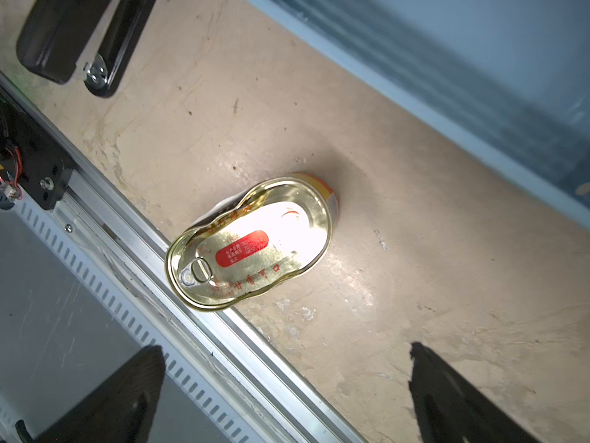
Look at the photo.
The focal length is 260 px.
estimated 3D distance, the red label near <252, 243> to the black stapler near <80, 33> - 196 mm
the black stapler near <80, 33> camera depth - 186 mm
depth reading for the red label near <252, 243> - 190 mm
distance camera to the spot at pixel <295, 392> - 263 mm
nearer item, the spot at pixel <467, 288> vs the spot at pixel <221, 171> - the spot at pixel <467, 288>
